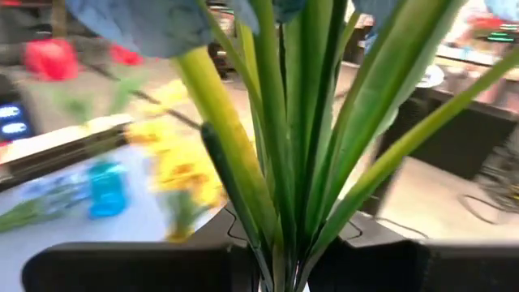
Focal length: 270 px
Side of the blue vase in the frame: left.
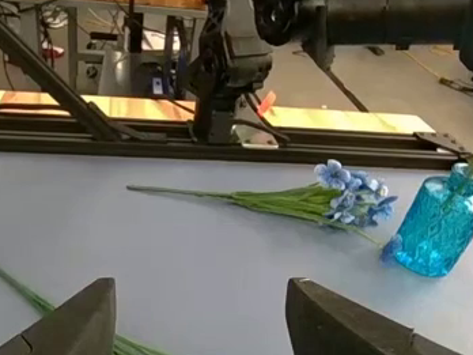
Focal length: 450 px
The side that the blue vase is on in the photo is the right.
